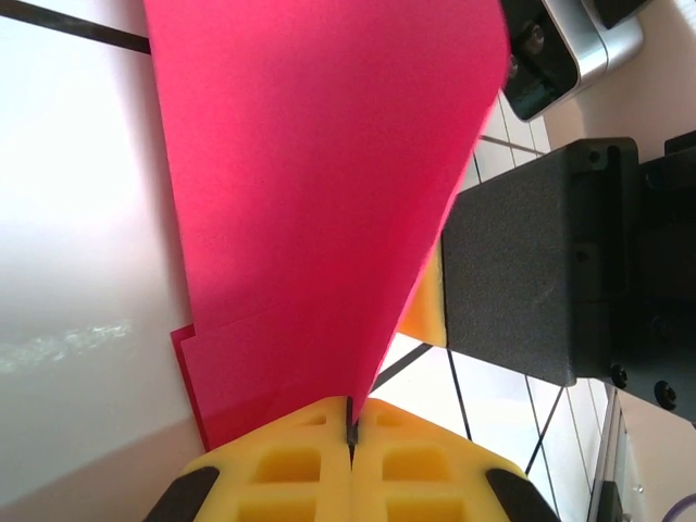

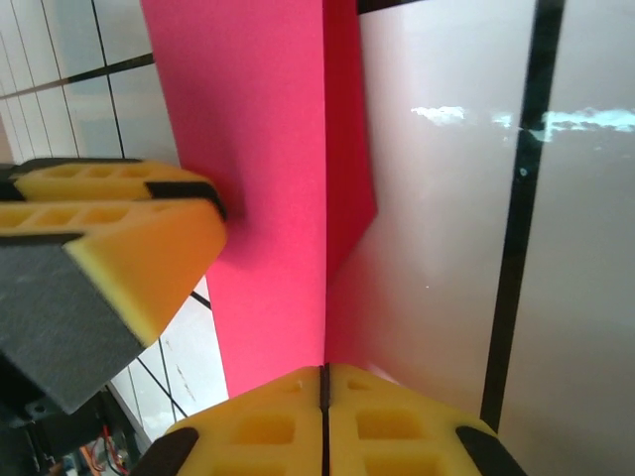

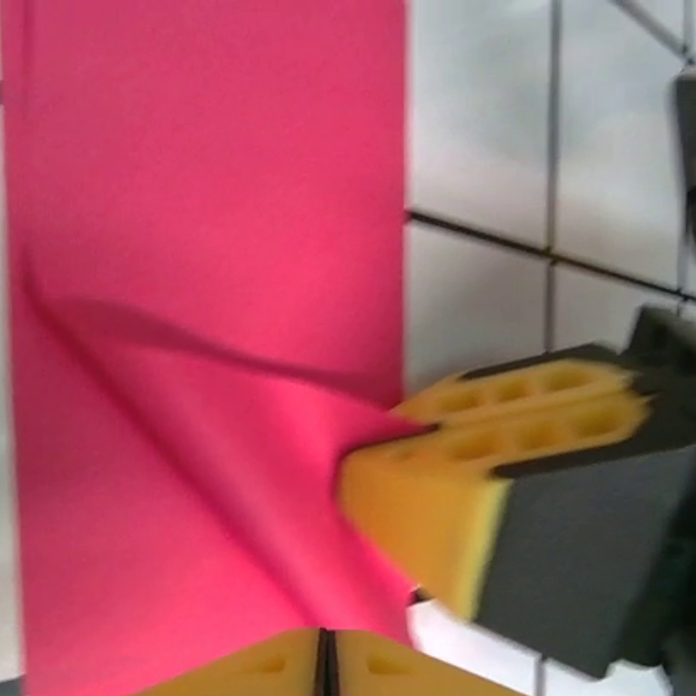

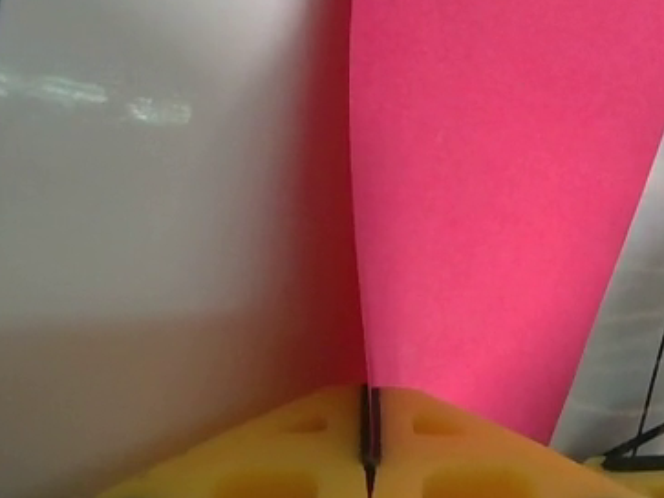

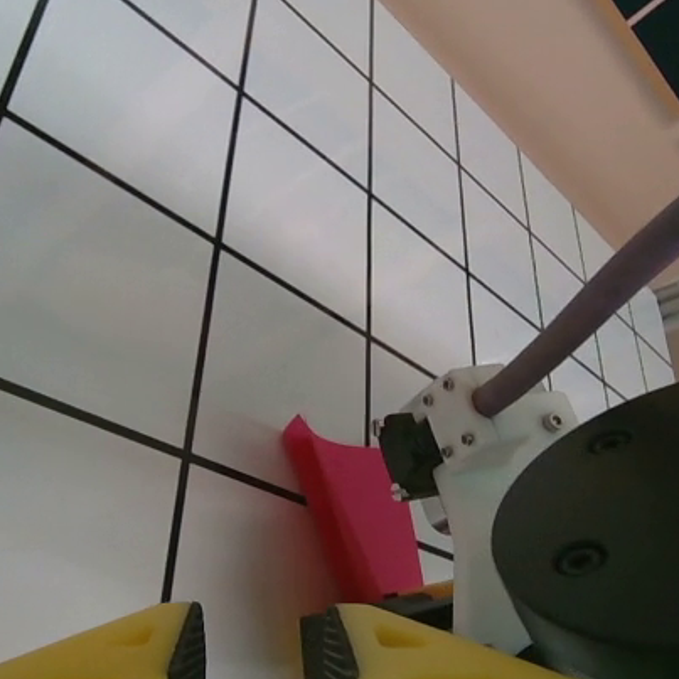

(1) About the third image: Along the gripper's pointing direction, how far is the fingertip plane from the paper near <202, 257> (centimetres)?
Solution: 6.8 cm.
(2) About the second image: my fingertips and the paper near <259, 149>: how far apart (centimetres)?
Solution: 6.2 cm.
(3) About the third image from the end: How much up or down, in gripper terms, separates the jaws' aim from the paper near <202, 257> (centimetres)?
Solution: 4.0 cm up.
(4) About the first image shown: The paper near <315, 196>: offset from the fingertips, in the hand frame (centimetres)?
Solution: 0.9 cm left, 3.8 cm up and 3.9 cm forward.
